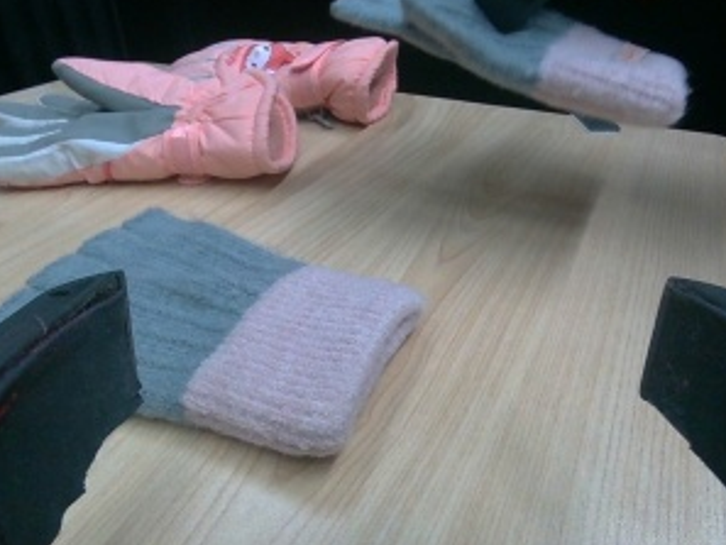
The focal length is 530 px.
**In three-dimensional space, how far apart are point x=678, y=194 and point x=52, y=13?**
141.6 centimetres

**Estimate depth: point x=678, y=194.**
30.6 centimetres

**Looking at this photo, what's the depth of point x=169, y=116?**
31.0 centimetres

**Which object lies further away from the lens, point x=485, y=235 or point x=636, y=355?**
Point x=485, y=235

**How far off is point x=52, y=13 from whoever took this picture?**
122.3 centimetres

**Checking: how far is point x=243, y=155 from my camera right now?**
29.1 centimetres

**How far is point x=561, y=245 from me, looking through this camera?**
25.8 centimetres

